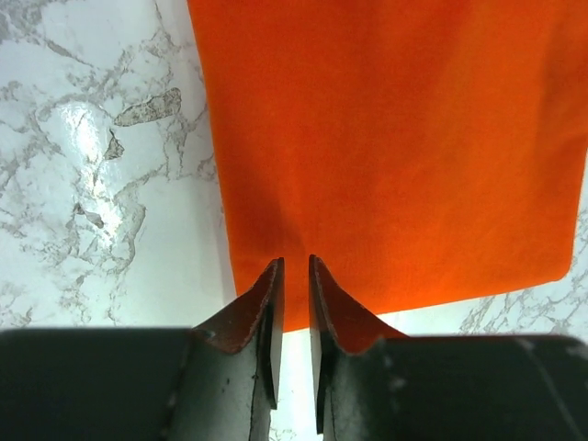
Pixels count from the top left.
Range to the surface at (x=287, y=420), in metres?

0.222 m.

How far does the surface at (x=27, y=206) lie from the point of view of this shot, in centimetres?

13.6 cm.

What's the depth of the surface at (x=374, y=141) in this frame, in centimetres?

16.1 cm.

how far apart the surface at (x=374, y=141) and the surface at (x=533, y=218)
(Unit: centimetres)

10.8 cm.

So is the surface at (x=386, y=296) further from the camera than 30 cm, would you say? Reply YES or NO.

NO.

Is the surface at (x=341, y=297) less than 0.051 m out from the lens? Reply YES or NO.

NO.

